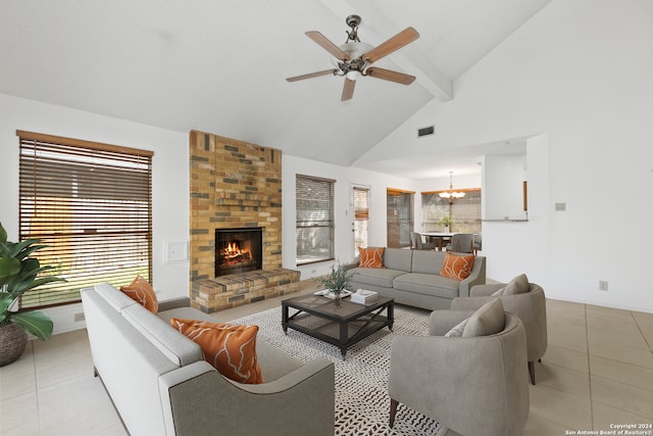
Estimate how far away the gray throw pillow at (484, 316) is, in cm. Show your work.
Opposite edges: (464, 327), (504, 327)
True size ≈ 22.4 cm
Size in pixels = 504 - 464 = 40 px
Focal length ≈ 300 px
Depth = focal length · true size / size in pixels = 300 · 22.4 / 40 = 168.0 cm
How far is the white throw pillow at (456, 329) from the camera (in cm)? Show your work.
Opposite edges: (444, 336), (469, 319)
True size ≈ 17.9 cm
Size in pixels = √((469 - 444)² + (336 - 319)²) = 30 px
Depth = focal length · true size / size in pixels = 300 · 17.9 / 30 = 179.0 cm
